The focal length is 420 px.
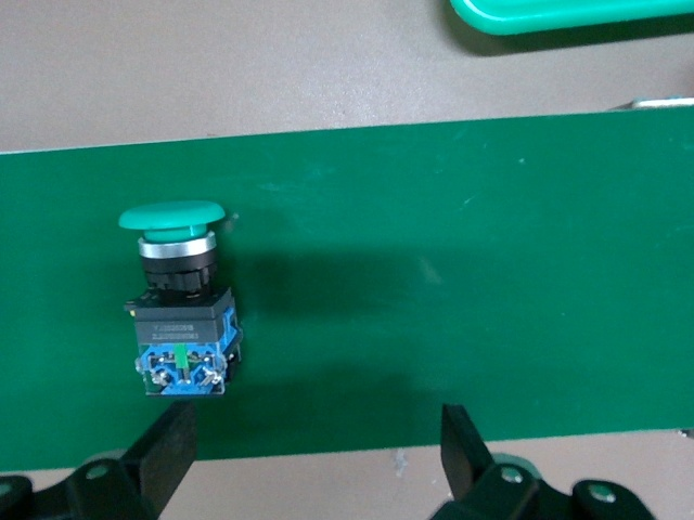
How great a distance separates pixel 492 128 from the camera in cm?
17.4

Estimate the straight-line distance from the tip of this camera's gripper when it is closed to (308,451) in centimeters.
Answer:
4.5

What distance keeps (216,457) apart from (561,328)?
17.0 cm

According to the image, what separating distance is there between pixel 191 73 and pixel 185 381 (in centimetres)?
17.6

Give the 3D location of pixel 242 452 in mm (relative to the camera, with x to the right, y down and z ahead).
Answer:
(-50, 89, 195)

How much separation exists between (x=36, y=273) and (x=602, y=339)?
0.836 feet

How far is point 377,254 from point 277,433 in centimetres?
9.6

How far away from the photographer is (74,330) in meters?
0.187

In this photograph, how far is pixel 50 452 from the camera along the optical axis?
0.195 meters

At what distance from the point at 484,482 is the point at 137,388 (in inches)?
6.22

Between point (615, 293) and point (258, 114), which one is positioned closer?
point (615, 293)

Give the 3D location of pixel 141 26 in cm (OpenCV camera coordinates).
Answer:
(-11.8, -13.4, 23.6)

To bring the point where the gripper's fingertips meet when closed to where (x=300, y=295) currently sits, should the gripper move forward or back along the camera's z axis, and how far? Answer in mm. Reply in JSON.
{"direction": "forward", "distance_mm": 21}

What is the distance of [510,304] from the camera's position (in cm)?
18.6

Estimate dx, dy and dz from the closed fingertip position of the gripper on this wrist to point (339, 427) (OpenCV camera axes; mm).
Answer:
(6, 17, 31)

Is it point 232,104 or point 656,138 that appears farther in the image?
point 232,104

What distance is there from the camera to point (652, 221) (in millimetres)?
181

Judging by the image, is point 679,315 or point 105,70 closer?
point 679,315

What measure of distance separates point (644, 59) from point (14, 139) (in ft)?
1.213

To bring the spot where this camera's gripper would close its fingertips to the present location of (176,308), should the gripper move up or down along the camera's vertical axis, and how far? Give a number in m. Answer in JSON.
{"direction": "up", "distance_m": 0.042}

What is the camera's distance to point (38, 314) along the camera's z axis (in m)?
0.186

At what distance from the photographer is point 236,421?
0.193 m

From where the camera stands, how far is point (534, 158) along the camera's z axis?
17.6 centimetres

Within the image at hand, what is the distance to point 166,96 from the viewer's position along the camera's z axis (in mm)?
242

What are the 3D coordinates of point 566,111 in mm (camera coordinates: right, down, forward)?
(126, -88, 243)
